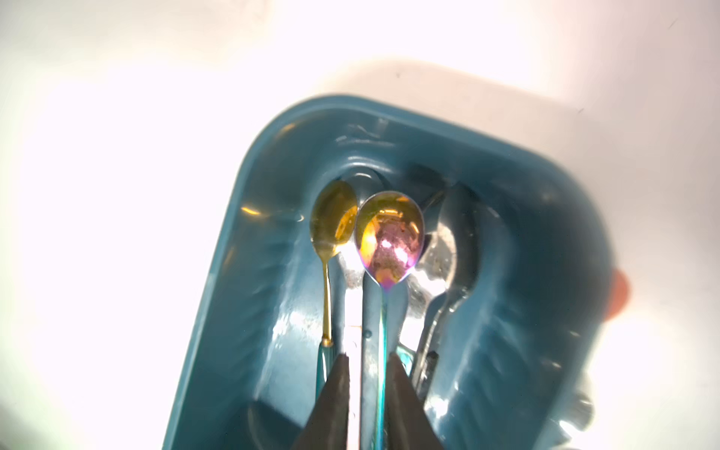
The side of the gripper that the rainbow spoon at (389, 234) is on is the right.
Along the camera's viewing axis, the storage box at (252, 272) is fifteen centimetres out.
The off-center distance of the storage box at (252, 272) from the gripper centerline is seven centimetres left.
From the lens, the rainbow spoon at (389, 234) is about fourteen centimetres away.
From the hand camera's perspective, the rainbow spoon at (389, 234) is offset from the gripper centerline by two centimetres up.
